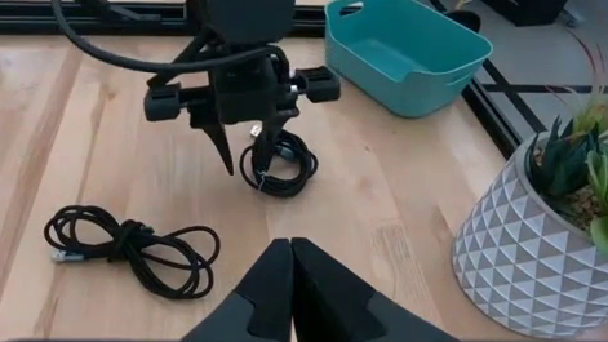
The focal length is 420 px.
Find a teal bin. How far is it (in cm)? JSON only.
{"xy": [402, 50], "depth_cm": 62.0}
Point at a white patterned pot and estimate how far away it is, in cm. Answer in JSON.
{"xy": [538, 279], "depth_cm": 29.6}
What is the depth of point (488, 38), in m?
2.388
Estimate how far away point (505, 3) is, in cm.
257.0
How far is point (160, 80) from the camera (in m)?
0.371
